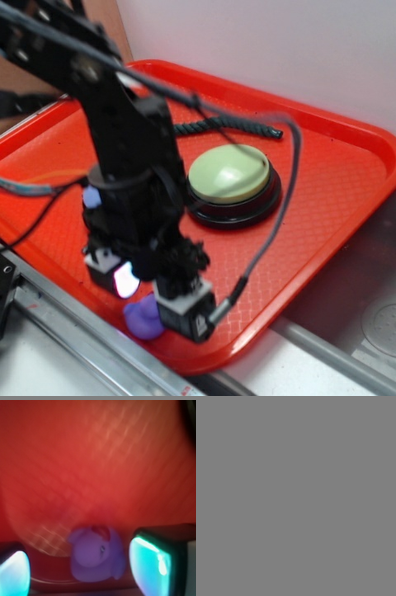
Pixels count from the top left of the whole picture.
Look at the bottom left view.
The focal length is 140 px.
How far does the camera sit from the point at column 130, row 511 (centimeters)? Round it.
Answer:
10
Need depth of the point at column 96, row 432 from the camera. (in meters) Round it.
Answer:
0.09
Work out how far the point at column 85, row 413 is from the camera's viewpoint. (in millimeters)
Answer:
92
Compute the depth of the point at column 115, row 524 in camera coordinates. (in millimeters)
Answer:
103
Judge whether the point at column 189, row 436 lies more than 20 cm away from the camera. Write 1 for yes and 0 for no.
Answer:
0
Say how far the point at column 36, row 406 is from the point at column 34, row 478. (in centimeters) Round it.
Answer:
5
